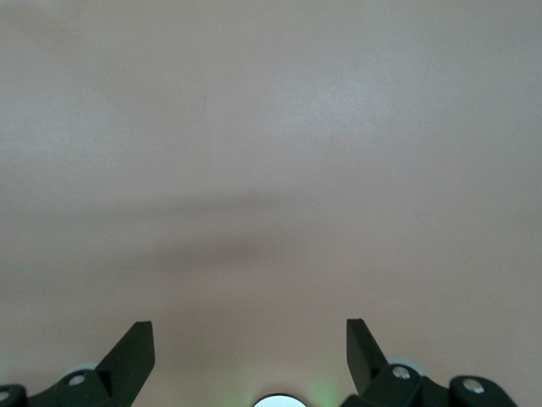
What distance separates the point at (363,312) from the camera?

67.5 centimeters

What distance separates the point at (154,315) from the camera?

69.4 centimeters

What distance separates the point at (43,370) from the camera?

73.0 centimeters

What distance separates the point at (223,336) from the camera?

69.7 centimeters

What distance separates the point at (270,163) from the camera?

63.1 centimeters

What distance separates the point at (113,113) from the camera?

62.6 centimeters

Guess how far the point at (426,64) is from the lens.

58.9 centimeters

